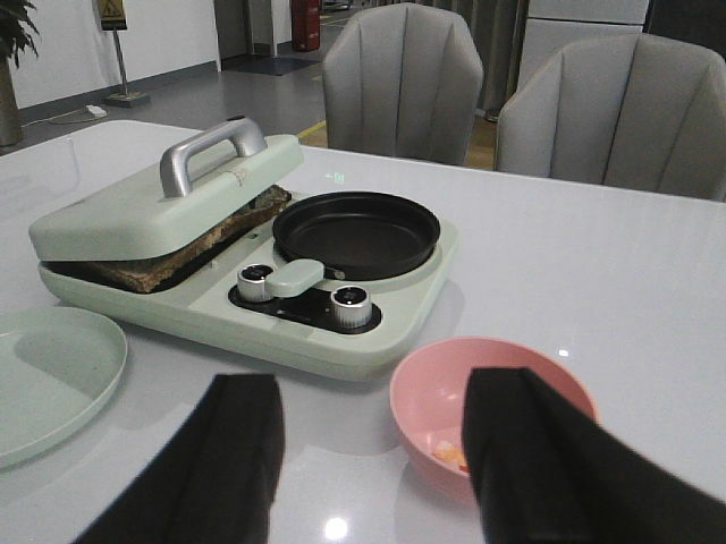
Looking at pixel (577, 48) and pixel (675, 430), the one further back is pixel (577, 48).
The estimated depth of pixel (368, 235) from the camera is 576 mm.
Pixel (701, 130) has a depth from the camera of 1103 mm.
